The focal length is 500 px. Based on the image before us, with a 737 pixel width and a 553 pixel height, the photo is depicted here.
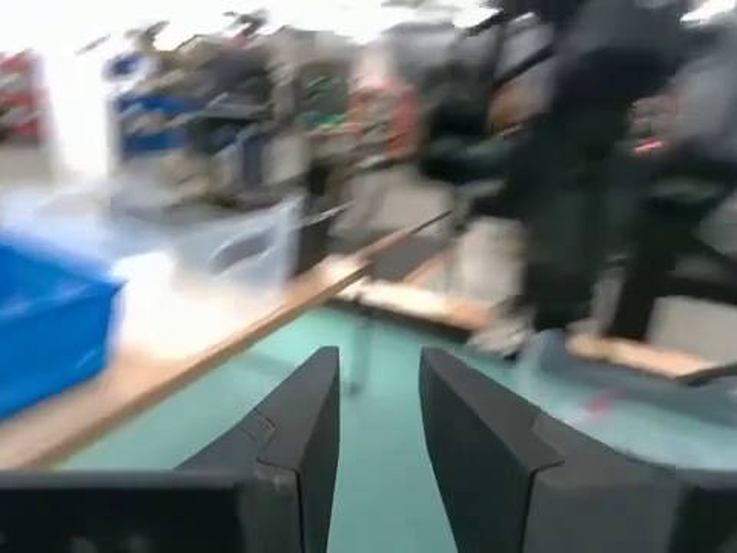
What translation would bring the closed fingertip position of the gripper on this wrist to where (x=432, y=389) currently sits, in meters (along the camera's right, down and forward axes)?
(0.009, 0.001, -0.015)

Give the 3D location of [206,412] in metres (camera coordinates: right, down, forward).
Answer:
(-0.163, 0.137, 0.489)

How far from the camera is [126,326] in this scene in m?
0.307

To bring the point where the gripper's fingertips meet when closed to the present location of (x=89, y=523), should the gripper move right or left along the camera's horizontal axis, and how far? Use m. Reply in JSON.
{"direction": "left", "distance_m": 0.023}

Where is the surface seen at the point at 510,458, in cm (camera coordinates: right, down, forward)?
(1.8, 2.3, 6.4)

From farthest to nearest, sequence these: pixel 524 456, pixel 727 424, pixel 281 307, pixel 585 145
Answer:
pixel 727 424 > pixel 281 307 > pixel 585 145 > pixel 524 456

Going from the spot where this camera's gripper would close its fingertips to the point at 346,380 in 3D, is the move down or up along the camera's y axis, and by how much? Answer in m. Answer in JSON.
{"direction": "down", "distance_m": 0.096}

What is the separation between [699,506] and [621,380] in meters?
0.565

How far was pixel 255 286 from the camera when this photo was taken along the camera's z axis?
0.355 metres

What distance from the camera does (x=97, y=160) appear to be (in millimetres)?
4865

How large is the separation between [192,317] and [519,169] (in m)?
0.220

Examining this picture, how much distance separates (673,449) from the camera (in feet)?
1.586

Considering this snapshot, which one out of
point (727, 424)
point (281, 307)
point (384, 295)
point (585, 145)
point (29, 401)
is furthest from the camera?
point (384, 295)

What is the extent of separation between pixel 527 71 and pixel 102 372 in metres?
0.308

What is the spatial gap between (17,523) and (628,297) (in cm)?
103.3

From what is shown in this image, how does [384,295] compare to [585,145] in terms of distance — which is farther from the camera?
[384,295]

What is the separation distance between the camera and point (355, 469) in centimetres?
43.1

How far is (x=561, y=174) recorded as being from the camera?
0.961 feet

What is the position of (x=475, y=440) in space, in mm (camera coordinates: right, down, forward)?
(16, 25, 76)

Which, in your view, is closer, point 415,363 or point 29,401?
point 29,401

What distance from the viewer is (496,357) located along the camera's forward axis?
62.5cm

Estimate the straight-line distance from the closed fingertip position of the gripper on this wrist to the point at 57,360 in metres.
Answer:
0.218

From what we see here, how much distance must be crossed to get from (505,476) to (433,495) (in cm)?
37.8

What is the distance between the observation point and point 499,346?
632 mm

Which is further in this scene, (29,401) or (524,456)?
(29,401)

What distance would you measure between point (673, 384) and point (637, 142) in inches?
13.35

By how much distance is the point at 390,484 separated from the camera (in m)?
0.416
